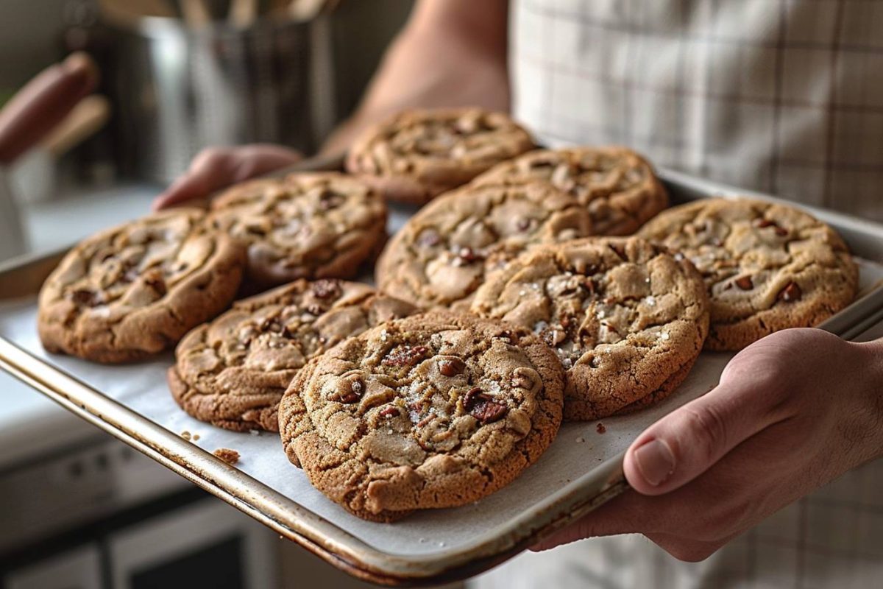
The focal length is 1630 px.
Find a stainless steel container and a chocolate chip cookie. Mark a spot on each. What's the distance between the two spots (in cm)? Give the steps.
Stainless steel container: pixel (218, 90), depth: about 113.6 cm
Chocolate chip cookie: pixel (422, 413), depth: about 61.6 cm
Offset across the image: about 23.9 cm
Depth offset = 113.6 - 61.6 = 52.0 cm
Straight-line distance = sqrt(offset across the image^2 + depth offset^2) = sqrt(23.9^2 + 52.0^2) = 57.2 cm
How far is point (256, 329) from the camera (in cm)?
69.1
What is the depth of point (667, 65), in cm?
81.9
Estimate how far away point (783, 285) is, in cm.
67.5
